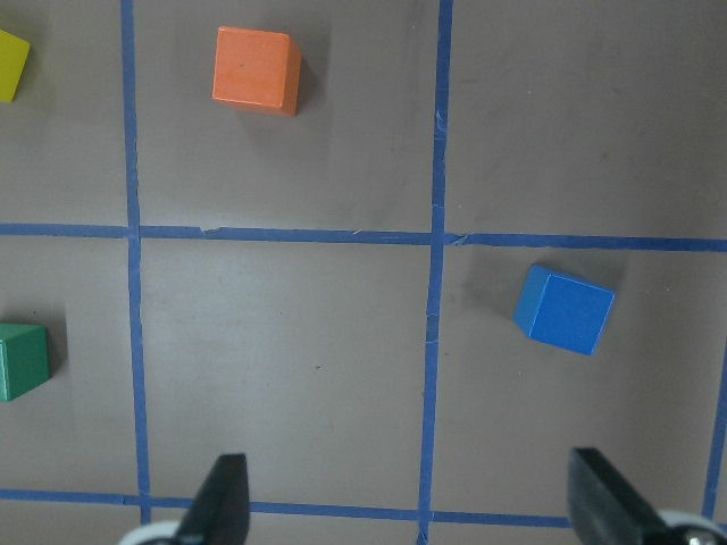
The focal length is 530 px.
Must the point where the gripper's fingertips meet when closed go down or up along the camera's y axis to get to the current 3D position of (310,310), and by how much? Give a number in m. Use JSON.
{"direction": "up", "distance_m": 0.026}

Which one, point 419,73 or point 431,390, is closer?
point 419,73

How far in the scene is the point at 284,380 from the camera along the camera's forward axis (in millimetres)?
442

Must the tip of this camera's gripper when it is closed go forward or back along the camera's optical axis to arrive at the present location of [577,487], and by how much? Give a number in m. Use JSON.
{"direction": "back", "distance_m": 0.021}

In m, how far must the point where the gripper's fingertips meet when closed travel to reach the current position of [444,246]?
0.274

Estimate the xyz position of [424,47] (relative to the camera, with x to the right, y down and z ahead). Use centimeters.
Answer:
(4.1, -16.8, 39.6)

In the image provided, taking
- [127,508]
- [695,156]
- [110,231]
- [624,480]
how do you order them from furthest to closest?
[127,508], [110,231], [695,156], [624,480]

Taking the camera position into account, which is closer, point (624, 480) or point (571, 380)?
point (624, 480)

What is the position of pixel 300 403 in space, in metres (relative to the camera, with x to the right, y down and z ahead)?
(-0.059, 0.114, 0.444)

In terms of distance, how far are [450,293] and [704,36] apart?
10.54 inches

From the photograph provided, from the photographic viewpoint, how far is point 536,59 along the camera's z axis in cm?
39.4

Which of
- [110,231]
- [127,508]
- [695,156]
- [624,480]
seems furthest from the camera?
[127,508]

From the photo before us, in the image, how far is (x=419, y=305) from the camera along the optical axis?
0.427 m

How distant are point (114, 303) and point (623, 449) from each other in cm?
44.2

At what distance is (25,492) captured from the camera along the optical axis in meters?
0.469

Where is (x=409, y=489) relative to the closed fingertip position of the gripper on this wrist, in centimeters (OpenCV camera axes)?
(2.3, 13.0, 29.2)

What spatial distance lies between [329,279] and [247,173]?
10.8cm

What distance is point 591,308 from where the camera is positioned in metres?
0.373

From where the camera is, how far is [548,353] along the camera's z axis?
1.403 feet

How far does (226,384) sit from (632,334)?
1.102 ft

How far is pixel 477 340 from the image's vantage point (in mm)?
429

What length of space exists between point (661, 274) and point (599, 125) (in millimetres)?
127

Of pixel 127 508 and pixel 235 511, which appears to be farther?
pixel 127 508

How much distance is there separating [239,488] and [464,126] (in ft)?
1.090

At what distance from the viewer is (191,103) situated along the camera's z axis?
41.1 centimetres

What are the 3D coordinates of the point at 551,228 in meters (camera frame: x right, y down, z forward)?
(0.142, -0.032, 0.412)

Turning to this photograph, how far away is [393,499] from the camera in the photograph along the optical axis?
1.487 feet
